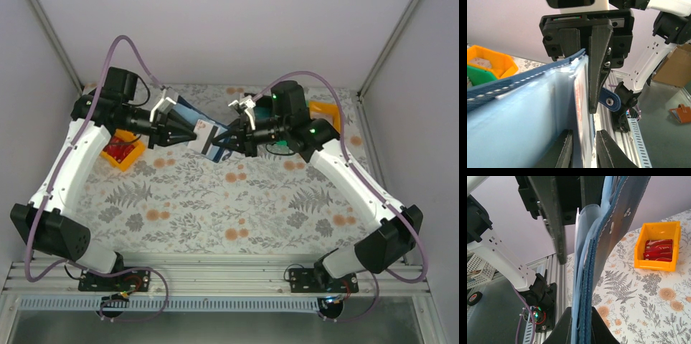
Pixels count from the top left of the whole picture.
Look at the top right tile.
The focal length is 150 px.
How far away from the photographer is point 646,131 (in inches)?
23.66

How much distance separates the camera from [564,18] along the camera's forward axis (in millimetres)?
162

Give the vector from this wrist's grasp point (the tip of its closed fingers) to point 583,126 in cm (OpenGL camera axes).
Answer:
(-0.1, 0.6, -0.5)

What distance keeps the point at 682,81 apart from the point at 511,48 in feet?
3.36

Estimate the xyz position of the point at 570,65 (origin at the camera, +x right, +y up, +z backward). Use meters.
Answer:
(-0.005, 0.011, -0.094)

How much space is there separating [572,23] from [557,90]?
0.09 metres

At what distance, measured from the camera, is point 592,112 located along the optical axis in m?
0.13

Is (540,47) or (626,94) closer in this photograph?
(626,94)

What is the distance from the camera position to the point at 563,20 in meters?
0.16

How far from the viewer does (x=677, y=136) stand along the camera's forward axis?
2.043 ft

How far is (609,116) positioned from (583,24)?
0.51 m

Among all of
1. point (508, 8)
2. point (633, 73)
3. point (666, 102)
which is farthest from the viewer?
point (666, 102)

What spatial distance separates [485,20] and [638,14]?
2.326ft

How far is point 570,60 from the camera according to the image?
100mm

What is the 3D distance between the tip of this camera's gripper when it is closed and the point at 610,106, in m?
0.08

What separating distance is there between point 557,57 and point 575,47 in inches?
2.40

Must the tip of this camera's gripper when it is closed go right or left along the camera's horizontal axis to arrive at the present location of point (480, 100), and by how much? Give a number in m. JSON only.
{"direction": "left", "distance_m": 0.037}

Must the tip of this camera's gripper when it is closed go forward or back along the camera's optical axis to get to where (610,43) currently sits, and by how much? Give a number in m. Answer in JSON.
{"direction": "forward", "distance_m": 0.055}

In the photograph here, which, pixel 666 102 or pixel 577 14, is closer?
pixel 577 14

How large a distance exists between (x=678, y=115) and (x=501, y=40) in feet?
3.08

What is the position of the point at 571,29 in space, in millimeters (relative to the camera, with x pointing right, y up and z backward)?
(-7, 53, -148)

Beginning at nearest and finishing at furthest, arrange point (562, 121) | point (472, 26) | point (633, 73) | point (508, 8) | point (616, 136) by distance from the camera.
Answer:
point (562, 121)
point (633, 73)
point (616, 136)
point (508, 8)
point (472, 26)

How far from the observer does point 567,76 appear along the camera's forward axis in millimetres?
86

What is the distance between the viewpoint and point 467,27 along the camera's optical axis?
72.3 centimetres

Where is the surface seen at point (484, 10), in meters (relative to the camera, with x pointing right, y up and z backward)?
(-0.422, 0.329, -0.677)

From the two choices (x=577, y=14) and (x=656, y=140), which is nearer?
(x=577, y=14)

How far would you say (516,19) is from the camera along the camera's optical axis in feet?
2.31
